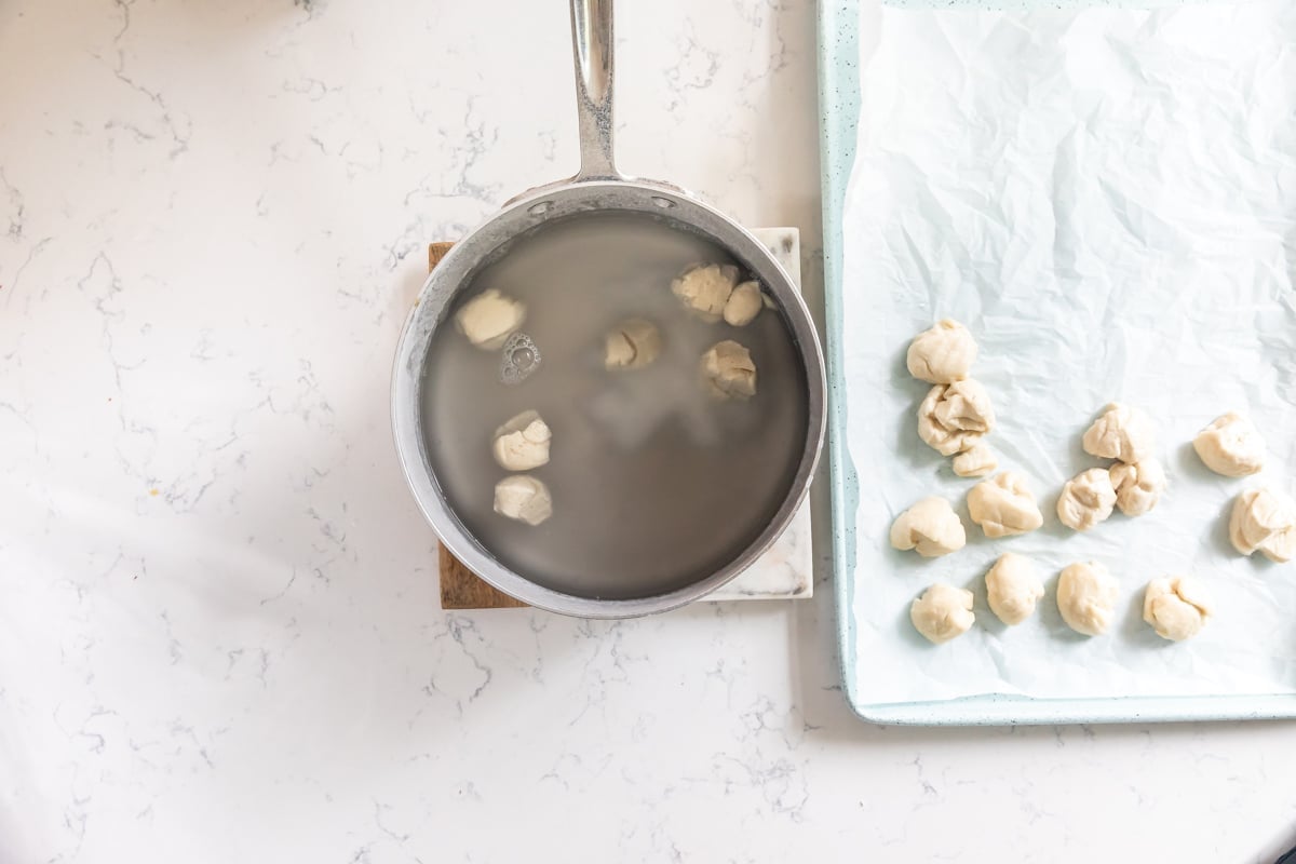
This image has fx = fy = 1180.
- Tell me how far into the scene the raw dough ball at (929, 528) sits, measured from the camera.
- 22.0 in
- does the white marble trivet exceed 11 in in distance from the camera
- yes
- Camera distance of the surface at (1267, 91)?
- 22.8 in
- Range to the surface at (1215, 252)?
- 22.8 in
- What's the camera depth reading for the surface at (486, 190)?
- 23.5 in
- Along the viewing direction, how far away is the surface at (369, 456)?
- 23.8 in
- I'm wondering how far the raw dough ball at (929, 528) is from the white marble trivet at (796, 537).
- 2.5 in
